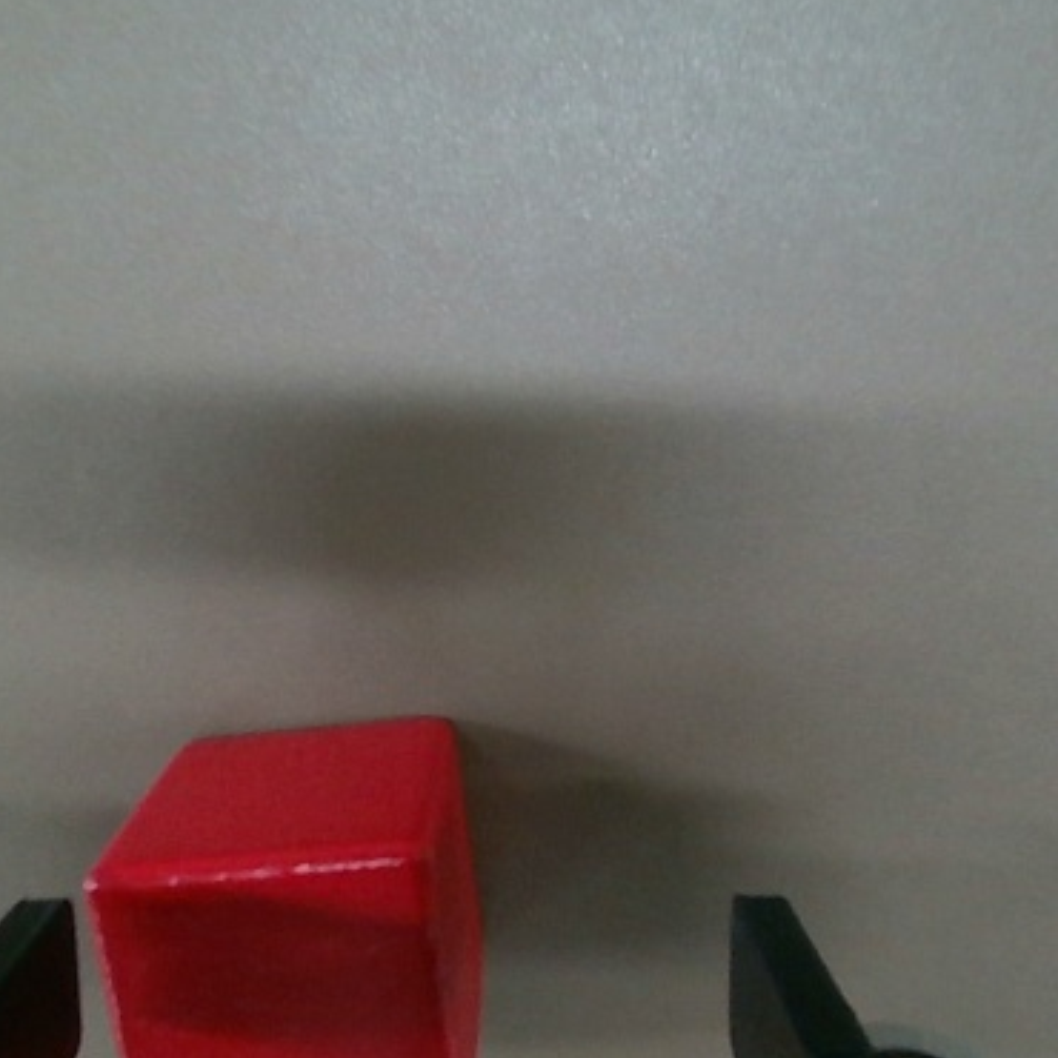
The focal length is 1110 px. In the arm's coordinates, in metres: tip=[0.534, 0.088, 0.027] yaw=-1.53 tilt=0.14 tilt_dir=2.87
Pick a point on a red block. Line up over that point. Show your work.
Red block: pixel (298, 965)
Spot straight below the gripper: (405, 923)
Gap right in the picture ≈ -0.012 m
Gap up in the picture ≈ 0.003 m
Picture right, in the arm's axes = (cos(yaw), sin(yaw)) = (cos(-1.53), sin(-1.53)) = (0.041, -0.999)
Picture up, in the arm's axes = (-sin(yaw), cos(yaw)) = (0.999, 0.041)
Move = gap right × picture right + gap up × picture up = -0.012 × (0.041, -0.999) + 0.003 × (0.999, 0.041) = (0.003, 0.012) m
Goal = tip + move = (0.534, 0.088) + (0.003, 0.012) = (0.537, 0.100) m
Length of the move = √(0.003² + 0.012²) = 0.012 m
Already lined up (within 0.02 m)? 0.012 < 0.02, so yes
